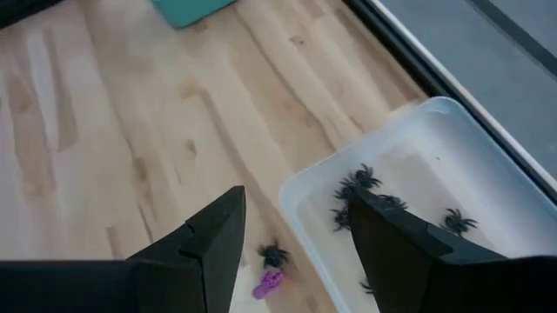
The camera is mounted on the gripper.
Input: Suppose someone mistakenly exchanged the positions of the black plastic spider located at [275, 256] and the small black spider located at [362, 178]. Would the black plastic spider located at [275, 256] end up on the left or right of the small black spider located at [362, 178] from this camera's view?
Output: right
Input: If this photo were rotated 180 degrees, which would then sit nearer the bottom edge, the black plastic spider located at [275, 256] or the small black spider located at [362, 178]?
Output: the small black spider
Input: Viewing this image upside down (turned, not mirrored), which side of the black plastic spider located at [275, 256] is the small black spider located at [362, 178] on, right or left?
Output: left
